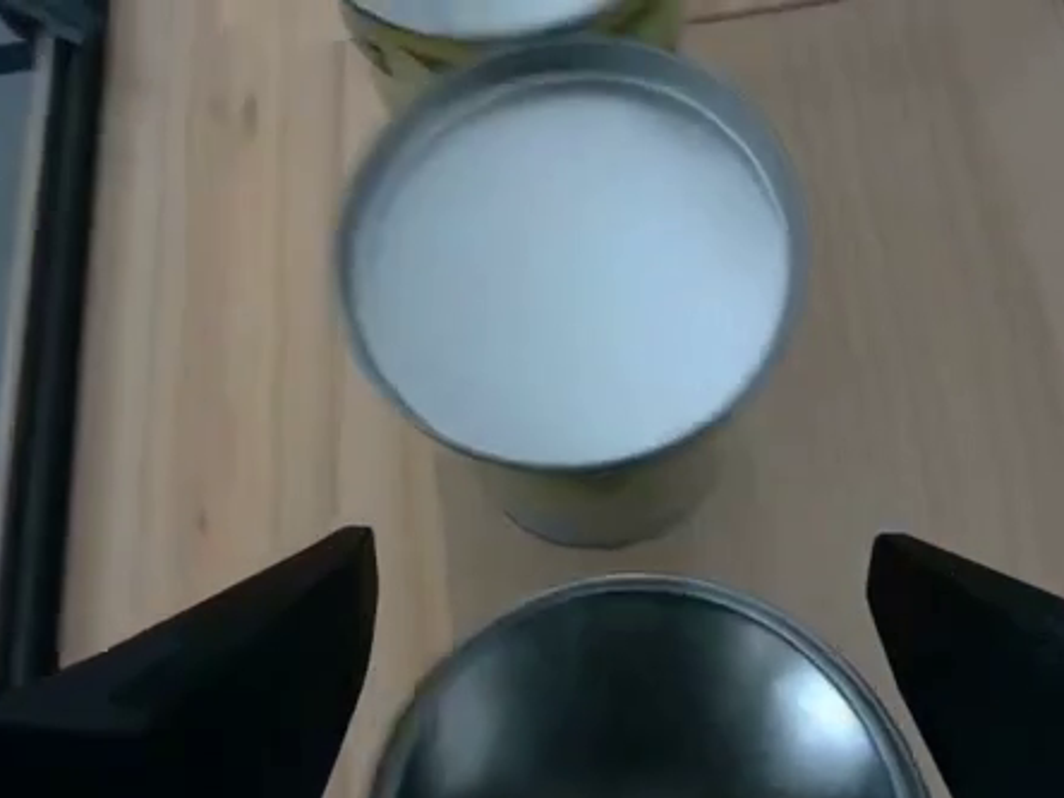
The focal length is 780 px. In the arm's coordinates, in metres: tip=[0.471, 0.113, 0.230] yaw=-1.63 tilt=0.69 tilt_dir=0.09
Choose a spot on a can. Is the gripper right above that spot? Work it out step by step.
Can: pixel (571, 255)
Where the gripper would land: (645, 573)
Offset right in the image ≈ -0.009 m
Offset up in the image ≈ 0.045 m
Image right, in the arm's axes = (cos(yaw), sin(yaw)) = (cos(-1.63), sin(-1.63)) = (-0.059, -0.998)
Image up, in the arm's axes = (-sin(yaw), cos(yaw)) = (0.998, -0.059)
Move = offset right × image right + offset up × image up = -0.009 × (-0.059, -0.998) + 0.045 × (0.998, -0.059) = (0.045, 0.006) m
New position = tip + move = (0.471, 0.113) + (0.045, 0.006) = (0.516, 0.119) m
Length of the move = √(0.045² + 0.006²) = 0.045 m
Lined up (within 0.02 m)? 0.045 ≥ 0.02, so no
